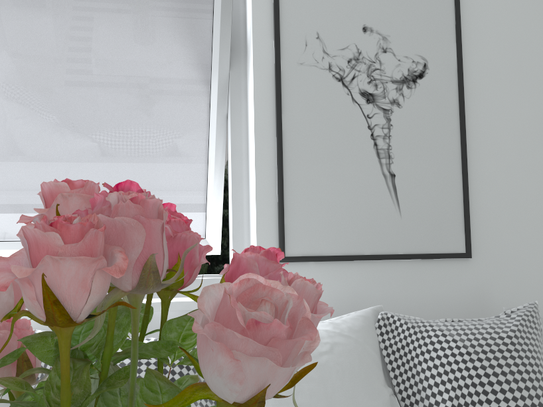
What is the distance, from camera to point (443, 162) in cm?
218

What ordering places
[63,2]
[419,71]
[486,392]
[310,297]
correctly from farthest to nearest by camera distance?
[419,71], [63,2], [486,392], [310,297]

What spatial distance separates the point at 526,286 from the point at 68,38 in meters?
1.90

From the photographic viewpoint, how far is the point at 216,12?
83.6 inches

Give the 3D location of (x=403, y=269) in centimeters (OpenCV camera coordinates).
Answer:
(47, 24, 212)

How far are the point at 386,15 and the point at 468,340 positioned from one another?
3.99 feet

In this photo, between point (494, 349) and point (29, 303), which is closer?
point (29, 303)

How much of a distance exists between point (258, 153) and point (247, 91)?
289 mm

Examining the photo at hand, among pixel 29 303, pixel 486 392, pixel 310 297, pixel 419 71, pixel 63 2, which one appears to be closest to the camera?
pixel 29 303

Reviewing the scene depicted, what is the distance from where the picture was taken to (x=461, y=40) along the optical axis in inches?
88.1

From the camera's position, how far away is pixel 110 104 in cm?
220

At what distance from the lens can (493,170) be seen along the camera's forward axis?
223 centimetres

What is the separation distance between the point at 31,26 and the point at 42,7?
0.26 feet

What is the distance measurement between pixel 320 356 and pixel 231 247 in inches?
28.5

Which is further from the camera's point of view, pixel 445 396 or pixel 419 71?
pixel 419 71

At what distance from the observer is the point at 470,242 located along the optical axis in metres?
2.16

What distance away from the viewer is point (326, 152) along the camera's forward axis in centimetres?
209

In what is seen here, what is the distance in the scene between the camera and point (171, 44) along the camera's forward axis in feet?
7.07

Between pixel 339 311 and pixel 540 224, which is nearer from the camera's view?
pixel 339 311

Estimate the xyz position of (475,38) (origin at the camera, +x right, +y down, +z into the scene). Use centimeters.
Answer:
(78, -63, 227)

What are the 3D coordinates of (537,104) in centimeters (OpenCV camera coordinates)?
(103, -38, 229)

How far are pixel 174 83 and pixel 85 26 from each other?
363 mm

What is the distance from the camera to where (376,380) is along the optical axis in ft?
5.09
